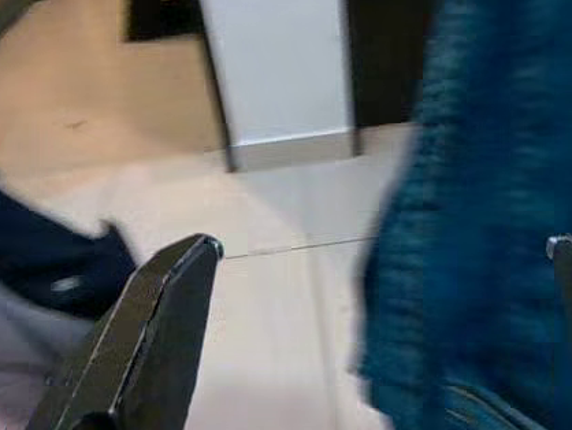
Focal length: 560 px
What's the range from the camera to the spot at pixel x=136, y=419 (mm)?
Roughly 75 mm from the viewpoint.
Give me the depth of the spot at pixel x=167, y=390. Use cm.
Depth: 8.5 cm.
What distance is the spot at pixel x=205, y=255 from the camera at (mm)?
The spot at pixel x=205, y=255 sits about 106 mm away.
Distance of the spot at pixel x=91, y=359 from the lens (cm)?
It's about 7.6 cm away.
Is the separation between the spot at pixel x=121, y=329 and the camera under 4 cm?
no
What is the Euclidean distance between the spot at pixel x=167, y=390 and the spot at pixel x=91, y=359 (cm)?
1.4 cm
